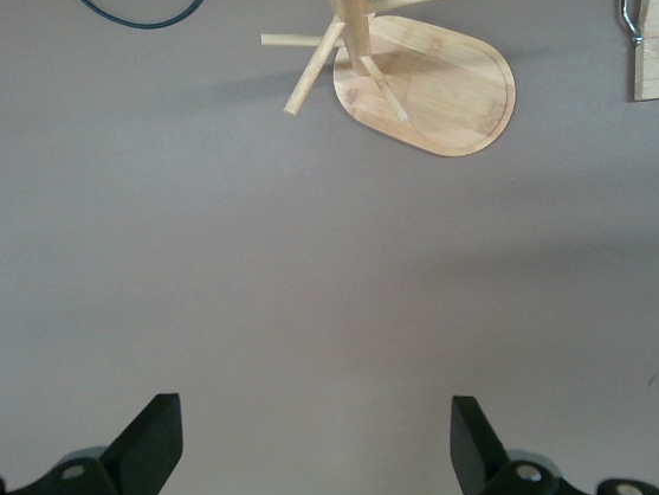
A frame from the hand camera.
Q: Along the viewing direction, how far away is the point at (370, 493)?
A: Relative to the camera, the point at (370, 493) sits at a depth of 0.663 m.
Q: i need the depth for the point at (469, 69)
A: In camera coordinates, the point at (469, 69) has a depth of 0.529 m.
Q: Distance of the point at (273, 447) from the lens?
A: The distance between the lens and the point at (273, 447) is 0.664 m.
